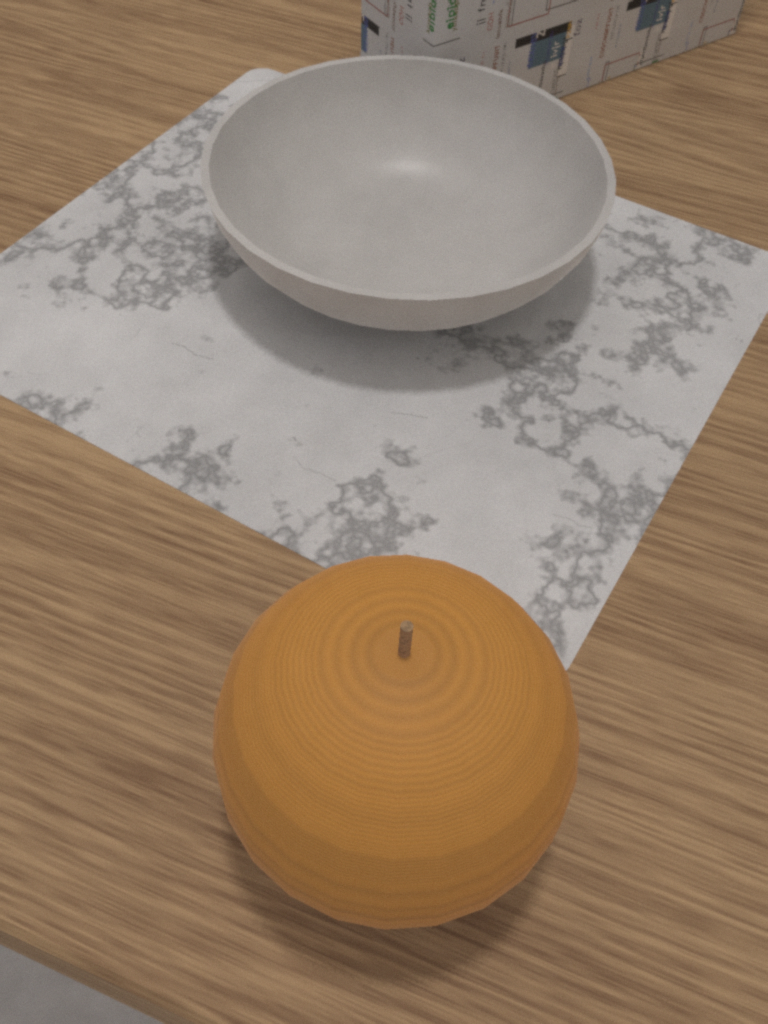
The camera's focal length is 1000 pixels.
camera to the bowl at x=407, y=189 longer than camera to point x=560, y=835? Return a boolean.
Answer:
True
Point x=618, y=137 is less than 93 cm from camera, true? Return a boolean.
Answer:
True
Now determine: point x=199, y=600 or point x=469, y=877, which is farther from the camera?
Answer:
Point x=199, y=600
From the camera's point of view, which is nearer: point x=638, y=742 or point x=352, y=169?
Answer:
Point x=638, y=742
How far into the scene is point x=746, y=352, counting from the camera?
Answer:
36.6 cm
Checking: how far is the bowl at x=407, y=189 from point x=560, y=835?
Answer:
26.8 cm
